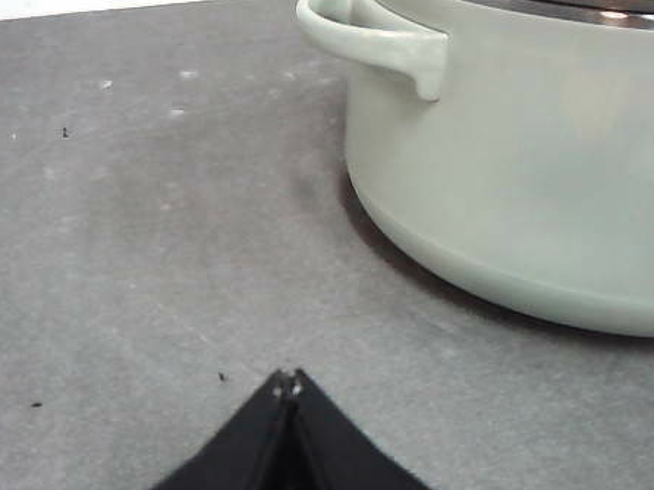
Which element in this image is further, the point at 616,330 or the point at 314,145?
the point at 314,145

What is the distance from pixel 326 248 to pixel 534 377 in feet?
0.393

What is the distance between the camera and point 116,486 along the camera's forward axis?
227 mm

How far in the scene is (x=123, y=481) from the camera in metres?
0.228

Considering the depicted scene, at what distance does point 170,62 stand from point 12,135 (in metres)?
0.159

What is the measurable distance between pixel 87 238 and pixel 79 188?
2.15 inches

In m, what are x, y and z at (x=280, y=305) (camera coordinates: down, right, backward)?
(0.028, -0.021, -0.304)

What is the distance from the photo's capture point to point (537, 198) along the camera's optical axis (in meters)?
0.241

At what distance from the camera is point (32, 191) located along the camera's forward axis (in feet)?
1.266

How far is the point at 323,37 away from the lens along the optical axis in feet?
0.794

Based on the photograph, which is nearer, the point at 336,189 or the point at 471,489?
the point at 471,489

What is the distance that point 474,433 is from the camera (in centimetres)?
24.7

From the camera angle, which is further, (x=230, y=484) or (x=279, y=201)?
(x=279, y=201)

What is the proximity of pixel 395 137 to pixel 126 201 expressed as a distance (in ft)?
0.578

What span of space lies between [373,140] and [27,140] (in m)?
0.266

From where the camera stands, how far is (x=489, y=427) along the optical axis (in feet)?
0.818

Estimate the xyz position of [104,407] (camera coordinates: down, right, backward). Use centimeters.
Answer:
(6.3, -8.7, -25.5)

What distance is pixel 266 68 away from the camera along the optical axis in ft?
1.780

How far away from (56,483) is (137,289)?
0.346 feet

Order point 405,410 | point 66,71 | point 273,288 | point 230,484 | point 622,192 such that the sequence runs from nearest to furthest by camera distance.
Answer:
point 230,484
point 622,192
point 405,410
point 273,288
point 66,71

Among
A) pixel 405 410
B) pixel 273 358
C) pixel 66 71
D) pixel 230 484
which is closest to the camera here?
pixel 230 484

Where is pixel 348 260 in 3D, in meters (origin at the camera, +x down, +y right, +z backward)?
(0.008, 0.011, -0.332)

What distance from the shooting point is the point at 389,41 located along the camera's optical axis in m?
0.235
